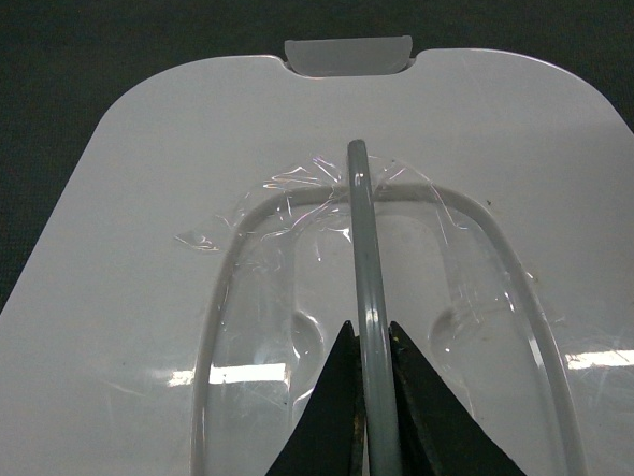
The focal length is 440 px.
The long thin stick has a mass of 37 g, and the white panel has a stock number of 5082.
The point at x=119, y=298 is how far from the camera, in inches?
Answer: 5.3
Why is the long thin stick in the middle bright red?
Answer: It isn't red; it's grey.
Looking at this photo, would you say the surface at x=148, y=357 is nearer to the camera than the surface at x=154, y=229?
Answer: yep
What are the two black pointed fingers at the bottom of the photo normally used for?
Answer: Gripping objects
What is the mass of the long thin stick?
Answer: The long thin stick has a mass of 37 g.
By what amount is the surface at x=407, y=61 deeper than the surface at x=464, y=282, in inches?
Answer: 3.3
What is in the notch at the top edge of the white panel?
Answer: A small tab
